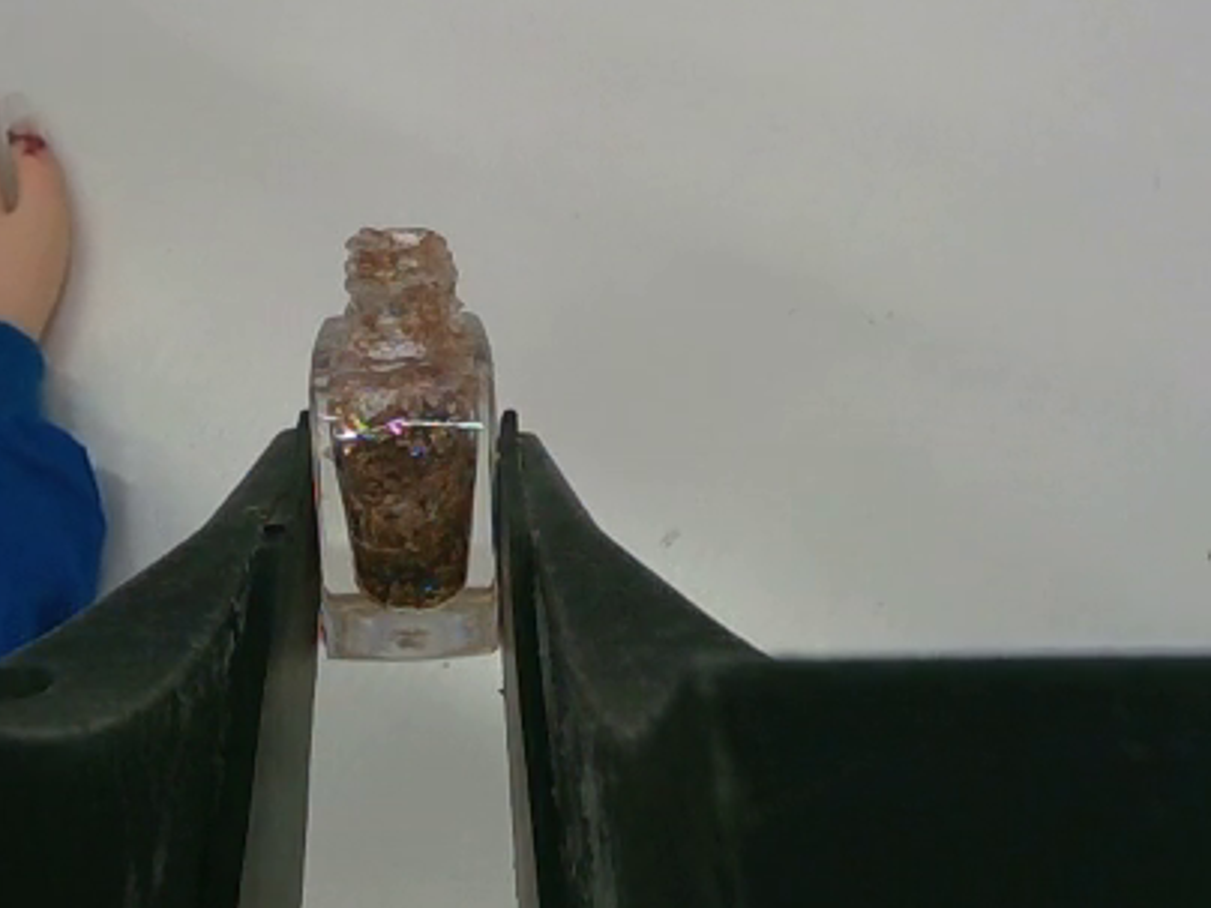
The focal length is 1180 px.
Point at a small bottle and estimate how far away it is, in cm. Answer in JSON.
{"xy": [400, 376], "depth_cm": 12.0}
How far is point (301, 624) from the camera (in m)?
0.117
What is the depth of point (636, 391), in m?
0.372
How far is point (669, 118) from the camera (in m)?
0.415
